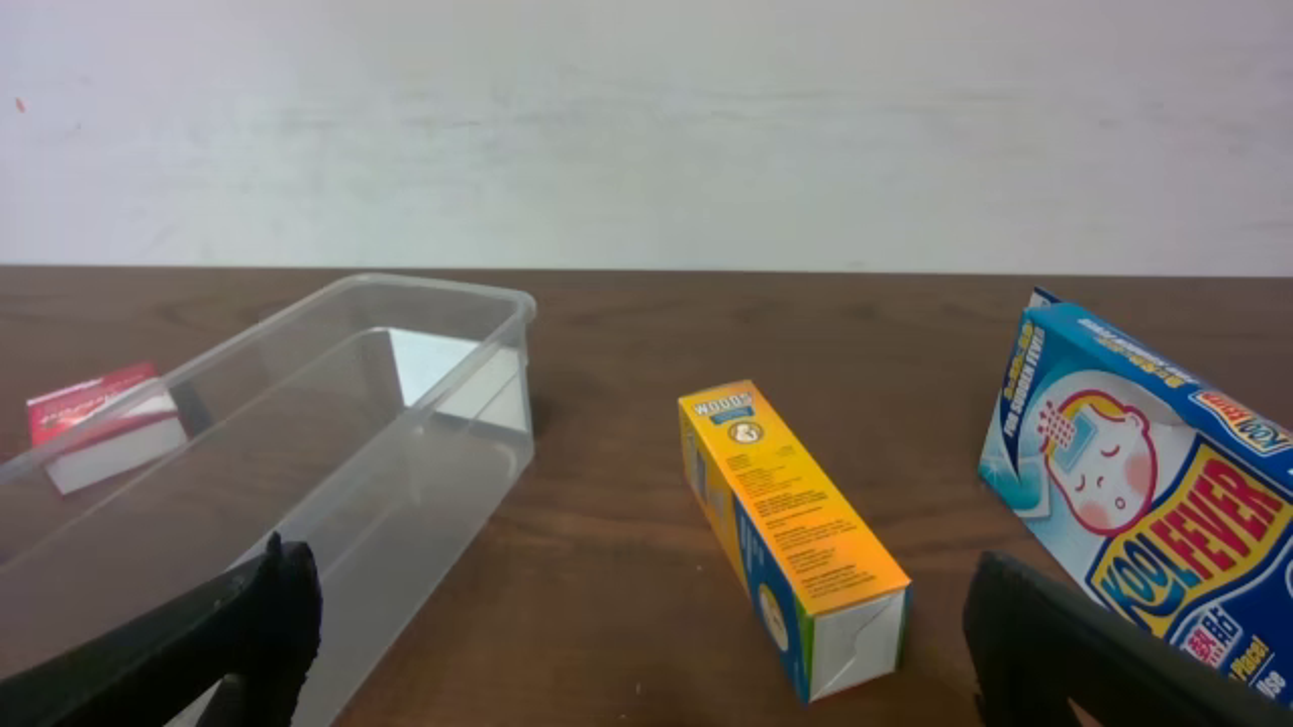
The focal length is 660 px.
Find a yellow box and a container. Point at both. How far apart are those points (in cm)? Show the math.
Yellow box: pixel (823, 578), depth ≈ 23.4 cm
Container: pixel (425, 431), depth ≈ 27.4 cm
Offset across the image ≈ 16.3 cm
Depth offset = 27.4 − 23.4 = 4.0 cm
Distance = √(offset across the image² + depth offset²) = √(16.3² + 4.0²) = 16.8 cm
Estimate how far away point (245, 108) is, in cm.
58.8
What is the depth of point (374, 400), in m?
0.406
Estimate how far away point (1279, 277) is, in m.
0.547
